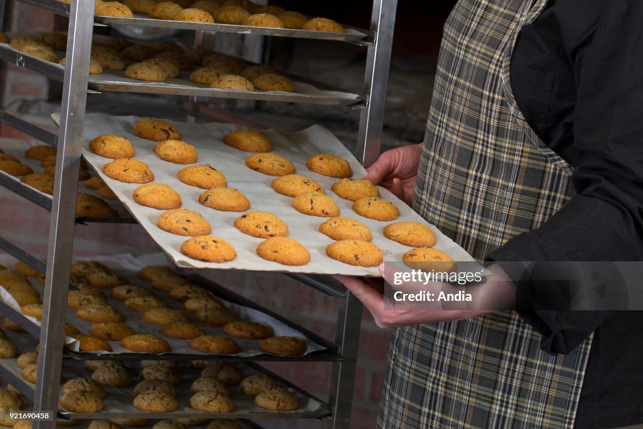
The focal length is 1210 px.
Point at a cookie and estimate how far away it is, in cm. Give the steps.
Location: (208, 249)
Edge pixels: (181, 245), (236, 252)
Span in pixels = √((236 − 181)² + (252 − 245)²) = 55 px
Physical span ≈ 6.2 cm
Distance from the camera = focal length × physical span / span in pixels = 1210 × 6.2 / 55 = 136.4 cm
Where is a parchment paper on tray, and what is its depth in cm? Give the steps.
Location: (255, 195)
Edge pixels: (56, 117), (471, 259)
Span in pixels = √((471 − 56)² + (259 − 117)²) = 439 px
Physical span ≈ 56.7 cm
Distance from the camera = focal length × physical span / span in pixels = 1210 × 56.7 / 439 = 156.3 cm
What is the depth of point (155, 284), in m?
1.99
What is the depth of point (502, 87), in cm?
139.5
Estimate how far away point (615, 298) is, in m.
1.33
